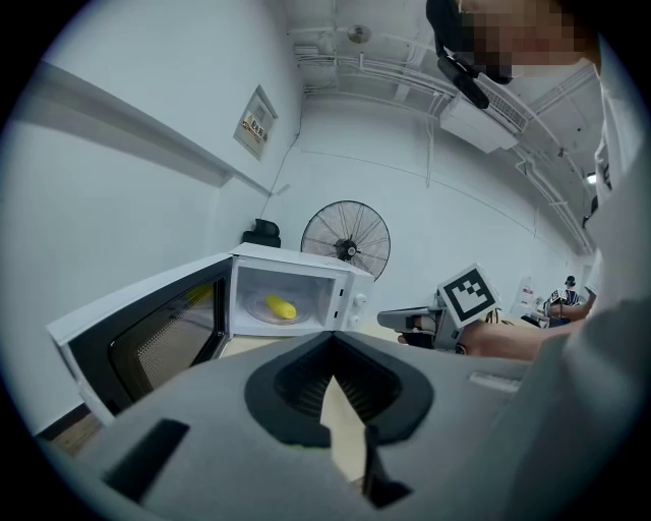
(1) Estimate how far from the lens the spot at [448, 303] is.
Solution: About 163 mm
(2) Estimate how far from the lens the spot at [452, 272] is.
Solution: About 1650 mm
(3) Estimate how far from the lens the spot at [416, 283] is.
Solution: About 1701 mm
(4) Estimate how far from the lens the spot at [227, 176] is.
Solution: About 1030 mm
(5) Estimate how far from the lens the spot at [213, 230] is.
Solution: About 1069 mm
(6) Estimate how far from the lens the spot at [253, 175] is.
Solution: About 1213 mm
